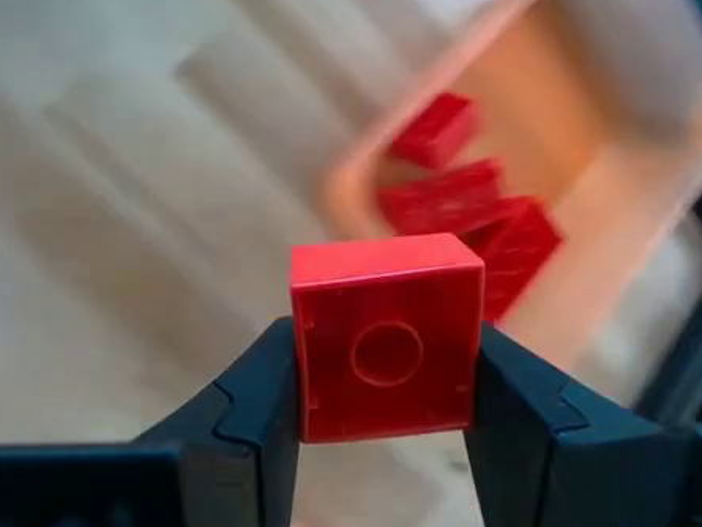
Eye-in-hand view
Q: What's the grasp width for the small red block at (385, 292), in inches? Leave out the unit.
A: 1.2
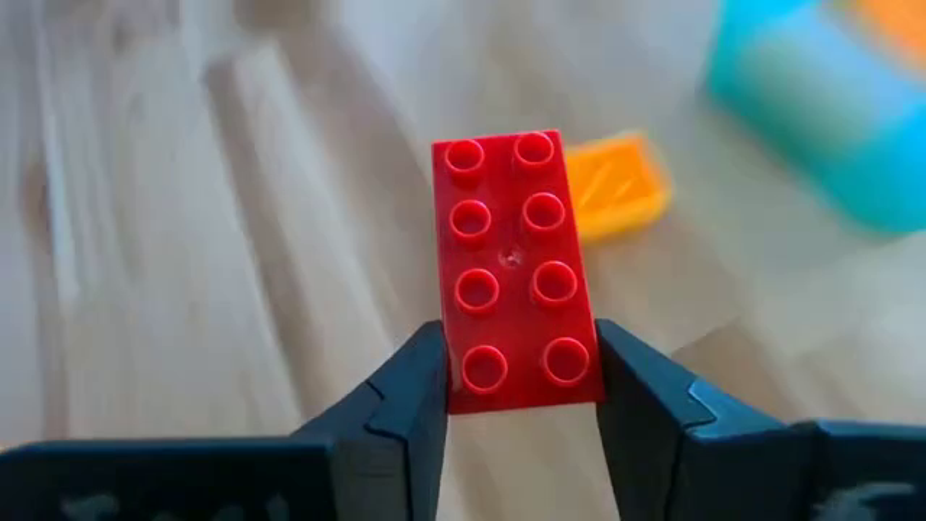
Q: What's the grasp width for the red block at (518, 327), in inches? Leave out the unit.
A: 1.2
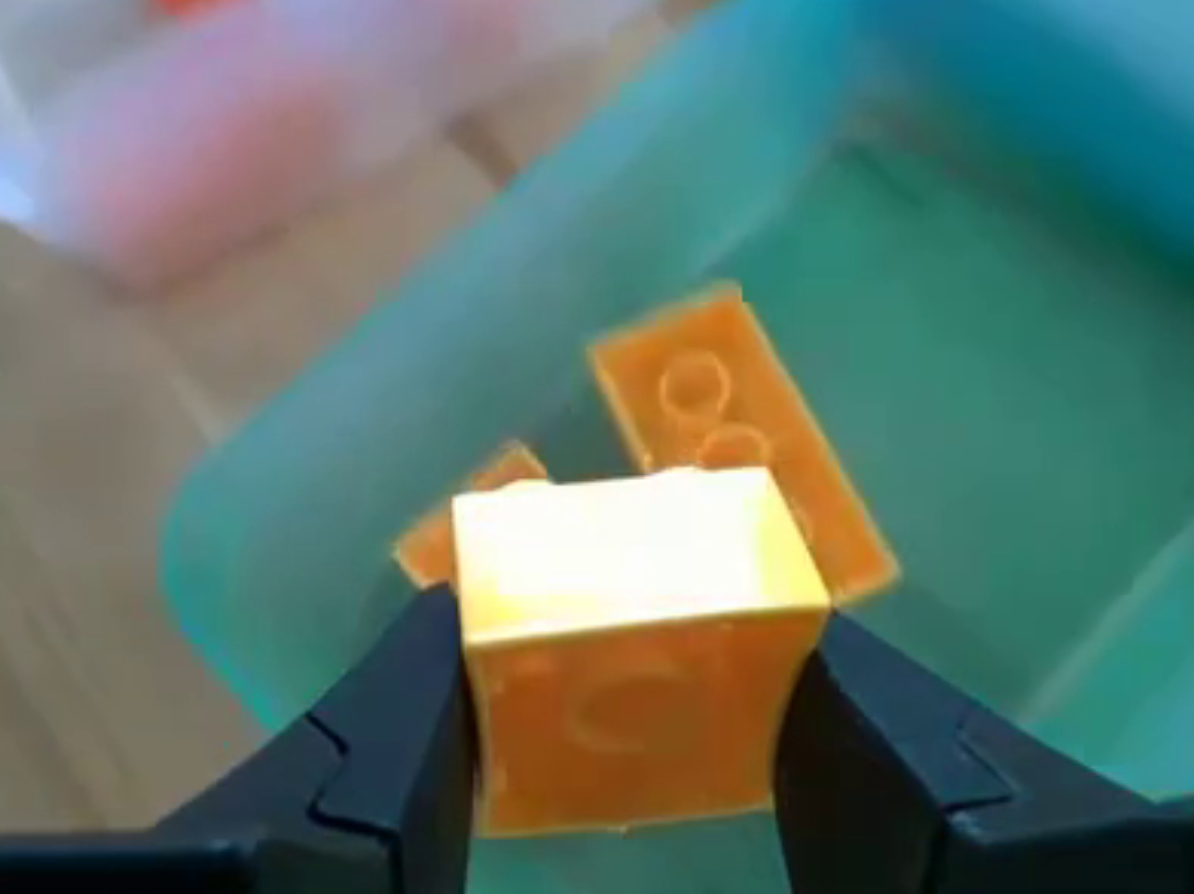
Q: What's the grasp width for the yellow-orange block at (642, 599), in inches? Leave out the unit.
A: 1.2
